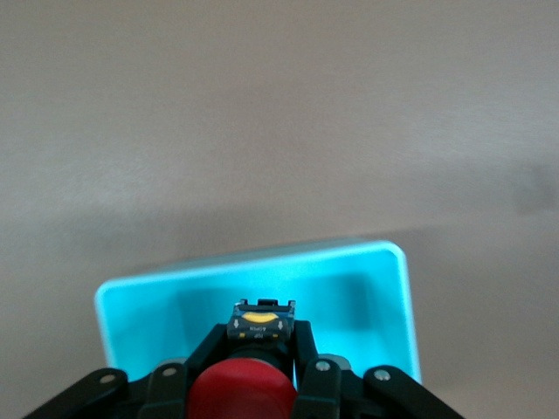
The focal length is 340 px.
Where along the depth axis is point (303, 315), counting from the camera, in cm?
Point (303, 315) sits about 22.4 cm away.
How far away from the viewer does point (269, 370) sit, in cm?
Depth: 11.1 cm.
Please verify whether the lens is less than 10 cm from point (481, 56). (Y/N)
N.
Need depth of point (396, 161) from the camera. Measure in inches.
Depth: 8.5 in.
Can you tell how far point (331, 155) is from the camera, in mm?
Close to 217 mm.
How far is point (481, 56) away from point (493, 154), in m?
It's about 0.061 m.
